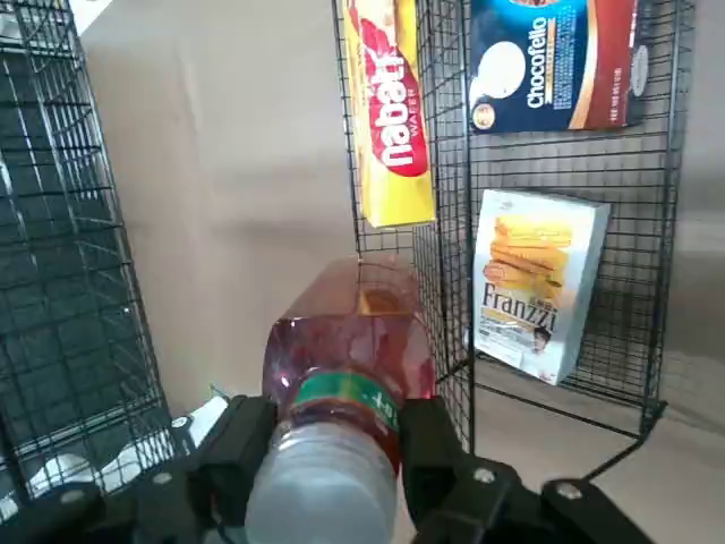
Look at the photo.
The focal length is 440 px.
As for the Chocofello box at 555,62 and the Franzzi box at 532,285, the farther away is the Franzzi box.
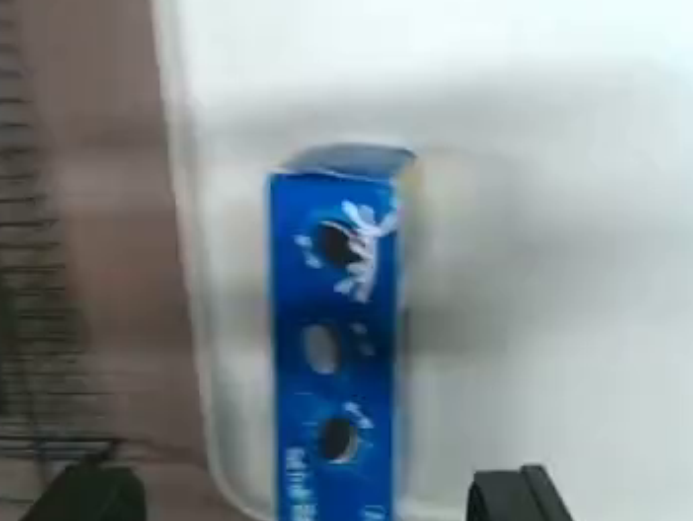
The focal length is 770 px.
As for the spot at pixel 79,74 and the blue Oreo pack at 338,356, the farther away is the spot at pixel 79,74.
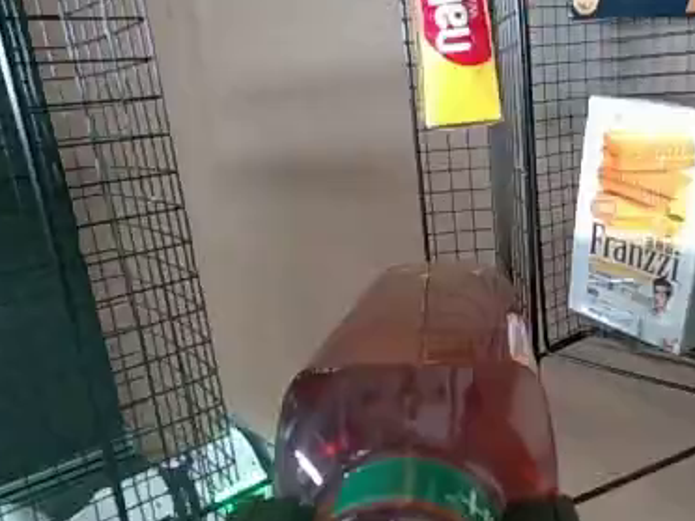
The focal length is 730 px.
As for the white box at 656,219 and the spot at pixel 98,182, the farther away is the spot at pixel 98,182.
